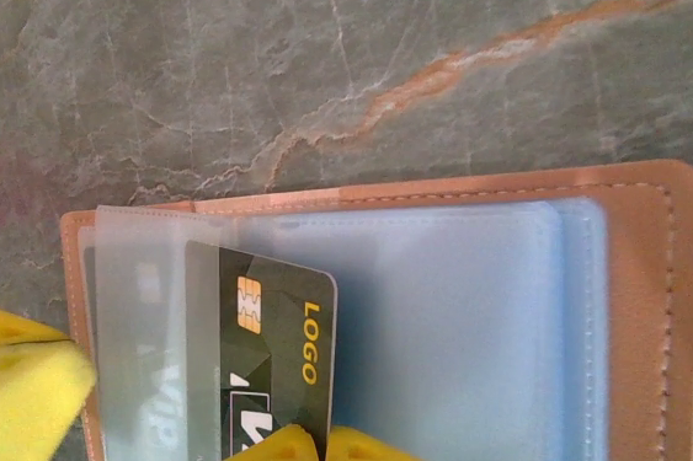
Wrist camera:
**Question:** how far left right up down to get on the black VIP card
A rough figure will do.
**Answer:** Slide 1 cm to the left and 2 cm up.

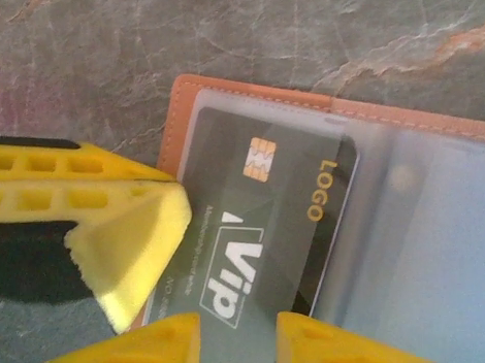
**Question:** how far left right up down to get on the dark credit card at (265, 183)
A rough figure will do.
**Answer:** Slide 1 cm to the right and 2 cm up.

